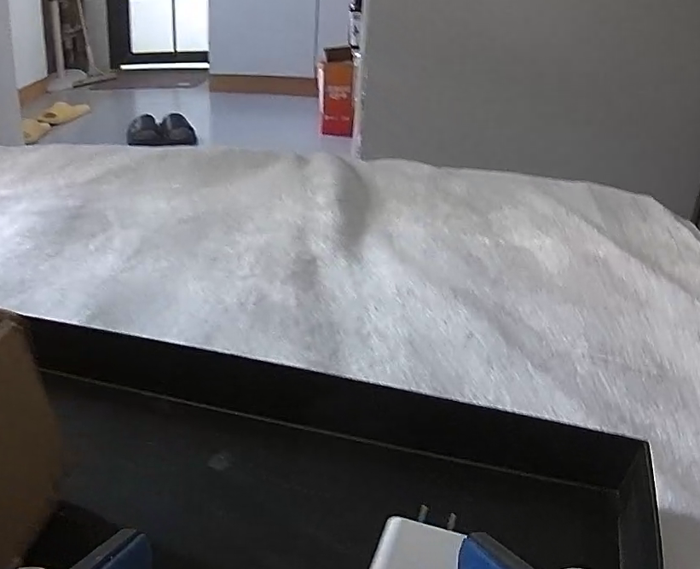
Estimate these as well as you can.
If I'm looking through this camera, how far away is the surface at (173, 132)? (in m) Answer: The camera is 1.993 m from the surface at (173, 132).
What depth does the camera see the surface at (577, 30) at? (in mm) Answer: About 1331 mm.
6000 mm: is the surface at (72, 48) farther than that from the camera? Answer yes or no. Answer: No.
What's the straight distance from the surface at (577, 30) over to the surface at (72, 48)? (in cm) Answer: ~254.7 cm
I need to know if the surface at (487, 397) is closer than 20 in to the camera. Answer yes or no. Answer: Yes.
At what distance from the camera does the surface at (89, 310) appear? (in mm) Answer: The surface at (89, 310) sits about 382 mm away.
